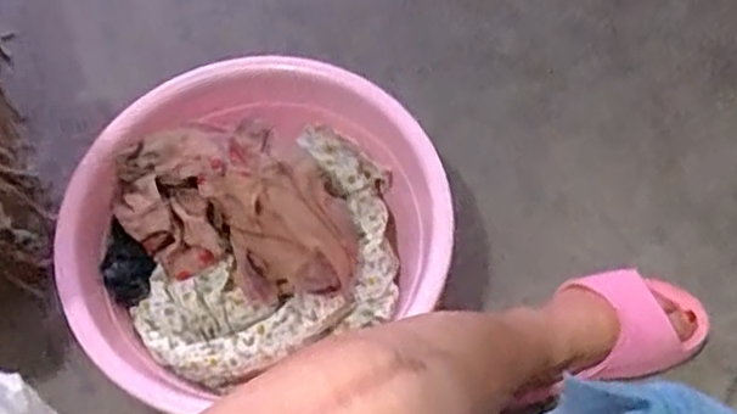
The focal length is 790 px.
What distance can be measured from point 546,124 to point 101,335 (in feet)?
1.744

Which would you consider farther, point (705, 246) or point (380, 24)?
point (380, 24)

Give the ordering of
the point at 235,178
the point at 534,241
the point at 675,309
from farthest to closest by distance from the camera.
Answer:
the point at 534,241 → the point at 675,309 → the point at 235,178

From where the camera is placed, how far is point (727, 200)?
2.849ft

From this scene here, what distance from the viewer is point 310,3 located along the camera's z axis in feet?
4.222

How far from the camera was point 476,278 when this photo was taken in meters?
0.854

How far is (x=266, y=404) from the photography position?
1.192ft

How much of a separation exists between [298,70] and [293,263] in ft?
0.631

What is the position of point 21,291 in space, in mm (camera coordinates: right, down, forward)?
(-334, 81, 758)

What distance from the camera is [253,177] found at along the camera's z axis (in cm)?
67.9

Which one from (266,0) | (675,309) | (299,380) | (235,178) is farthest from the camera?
(266,0)

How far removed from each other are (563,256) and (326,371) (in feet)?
1.725

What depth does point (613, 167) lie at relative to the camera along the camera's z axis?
883 millimetres

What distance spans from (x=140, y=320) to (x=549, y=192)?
1.479ft

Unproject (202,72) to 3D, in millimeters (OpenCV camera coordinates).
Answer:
(-159, -128, 753)

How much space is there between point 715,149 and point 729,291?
16.4cm

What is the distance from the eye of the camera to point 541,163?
890 mm

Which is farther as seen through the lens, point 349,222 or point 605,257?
point 605,257

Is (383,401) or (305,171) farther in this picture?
(305,171)

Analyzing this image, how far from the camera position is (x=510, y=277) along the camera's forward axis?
84.2 cm

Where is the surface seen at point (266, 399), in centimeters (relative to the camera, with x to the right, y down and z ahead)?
(-4.7, 8.9, 36.5)

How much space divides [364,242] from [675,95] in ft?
1.396

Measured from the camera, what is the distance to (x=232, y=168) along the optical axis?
2.246 feet
